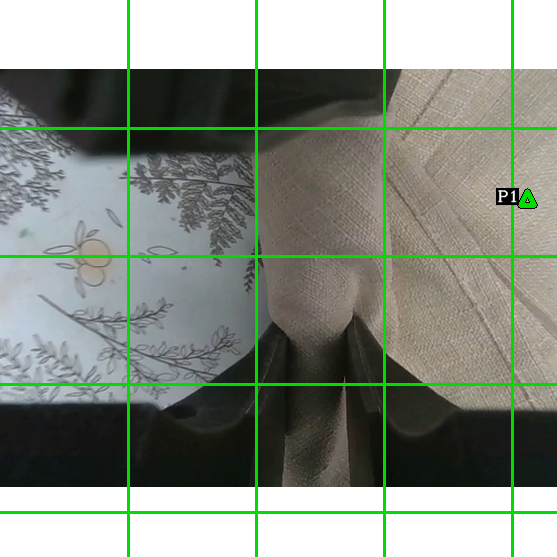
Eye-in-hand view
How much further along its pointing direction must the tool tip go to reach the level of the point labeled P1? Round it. About 1 inch, forward only.
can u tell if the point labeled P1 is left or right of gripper That's right.
